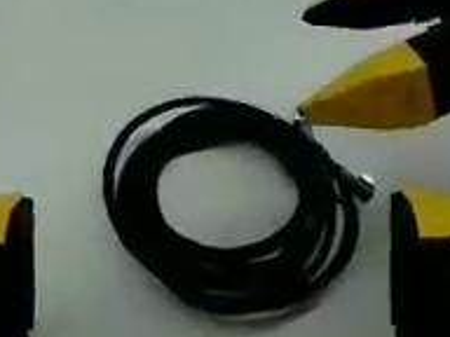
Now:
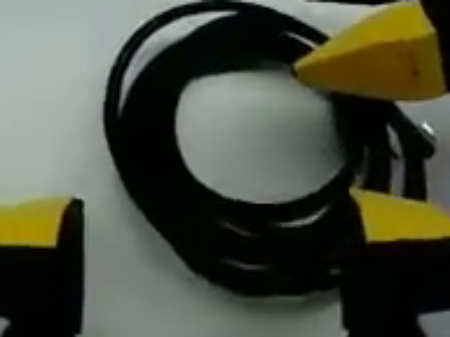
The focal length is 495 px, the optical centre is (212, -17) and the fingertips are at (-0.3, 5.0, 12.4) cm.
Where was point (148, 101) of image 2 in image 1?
[137, 179]
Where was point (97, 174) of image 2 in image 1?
[103, 241]
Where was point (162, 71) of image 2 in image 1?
[147, 155]
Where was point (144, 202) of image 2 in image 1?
[139, 254]
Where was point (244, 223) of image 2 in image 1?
[220, 263]
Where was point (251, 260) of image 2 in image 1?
[231, 289]
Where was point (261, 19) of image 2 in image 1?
[225, 109]
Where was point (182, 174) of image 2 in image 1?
[166, 230]
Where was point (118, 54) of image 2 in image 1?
[111, 147]
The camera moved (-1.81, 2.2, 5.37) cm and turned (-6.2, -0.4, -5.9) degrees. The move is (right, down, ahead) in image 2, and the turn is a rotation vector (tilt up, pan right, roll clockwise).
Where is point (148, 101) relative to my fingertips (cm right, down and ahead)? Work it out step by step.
Match in image 1: (137, 179)
Lens distortion: too large to triangulate
Estimated depth: about 15.6 cm
Right of the camera = (x - centre x) * depth / focal length = (148 - 212) * 15.6 / 495 = -2.0 cm
Down from the camera = (y - centre y) * depth / focal length = (101 - (-17)) * 15.6 / 495 = 3.7 cm
Offset = (right, down, depth) - fingertips = (-2.0, 3.7, 15.6) - (-0.3, 5.0, 12.4) = (-1.7, -1.3, 3.2) cm
Would closing now pinch that exact spot? no
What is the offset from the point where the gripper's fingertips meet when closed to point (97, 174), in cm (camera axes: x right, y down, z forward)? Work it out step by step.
Match in image 1: (103, 241)
Lens distortion: too large to triangulate
Estimated depth: about 14.1 cm
Right of the camera: about -3.6 cm
Down from the camera: about 5.9 cm
Offset = (right, down, depth) - fingertips = (-3.6, 5.9, 14.1) - (-0.3, 5.0, 12.4) = (-3.3, 0.9, 1.7) cm
Would closing now pinch that exact spot? no
